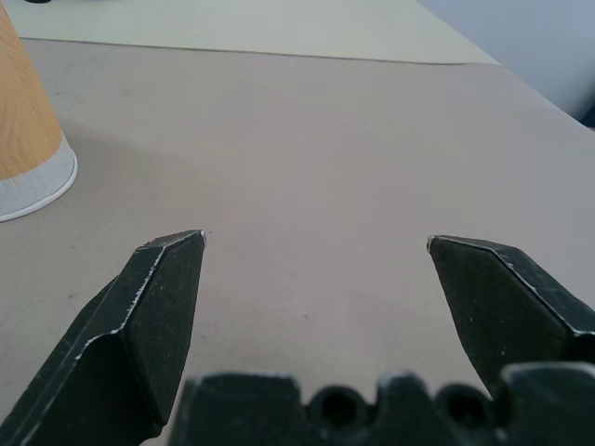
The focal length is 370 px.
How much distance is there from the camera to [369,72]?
334mm

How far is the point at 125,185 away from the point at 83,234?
33 mm

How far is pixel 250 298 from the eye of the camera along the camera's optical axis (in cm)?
14.0

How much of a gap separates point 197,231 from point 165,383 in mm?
42

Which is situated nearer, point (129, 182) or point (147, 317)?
point (147, 317)

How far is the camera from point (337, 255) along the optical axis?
0.163 meters

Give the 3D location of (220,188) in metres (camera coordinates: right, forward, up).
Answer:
(-0.036, 0.184, 0.016)

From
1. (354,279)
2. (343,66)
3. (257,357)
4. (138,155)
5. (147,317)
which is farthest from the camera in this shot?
(343,66)

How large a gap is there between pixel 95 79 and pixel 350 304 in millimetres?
221

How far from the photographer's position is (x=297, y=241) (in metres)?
0.166

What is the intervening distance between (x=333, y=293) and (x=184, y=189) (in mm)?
88

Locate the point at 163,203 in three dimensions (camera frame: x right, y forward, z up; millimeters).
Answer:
(-60, 171, 8)

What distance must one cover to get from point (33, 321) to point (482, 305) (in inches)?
5.42

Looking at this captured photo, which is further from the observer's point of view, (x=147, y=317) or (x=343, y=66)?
(x=343, y=66)

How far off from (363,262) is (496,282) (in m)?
0.089

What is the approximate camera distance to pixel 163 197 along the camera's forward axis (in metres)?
0.173

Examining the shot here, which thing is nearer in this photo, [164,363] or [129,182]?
[164,363]

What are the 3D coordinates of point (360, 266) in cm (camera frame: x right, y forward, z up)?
(3.0, 16.0, -2.0)

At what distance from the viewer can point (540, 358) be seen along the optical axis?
63 millimetres

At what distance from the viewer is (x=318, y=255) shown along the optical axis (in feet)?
0.530

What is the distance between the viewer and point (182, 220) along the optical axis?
0.164 m

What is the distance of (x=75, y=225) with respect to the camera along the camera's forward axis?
0.509 ft

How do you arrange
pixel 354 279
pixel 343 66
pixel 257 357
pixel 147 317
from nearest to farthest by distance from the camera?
pixel 147 317 < pixel 257 357 < pixel 354 279 < pixel 343 66
